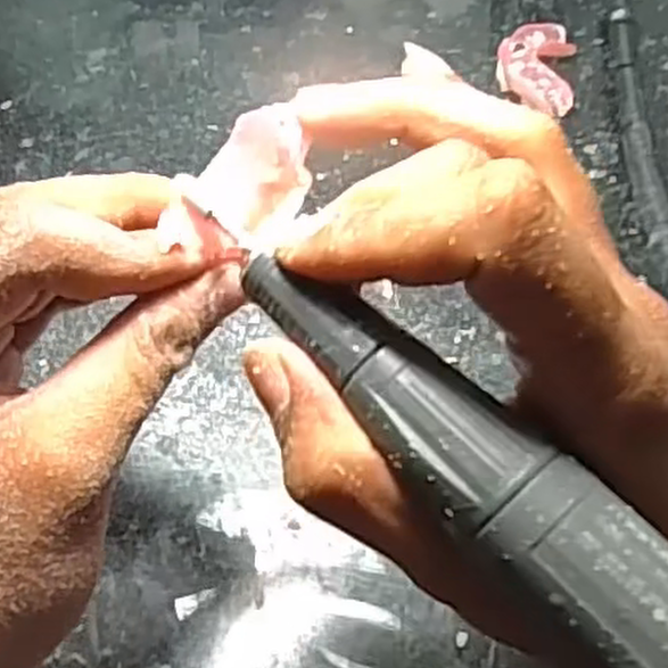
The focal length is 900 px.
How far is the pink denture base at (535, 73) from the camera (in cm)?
41.9
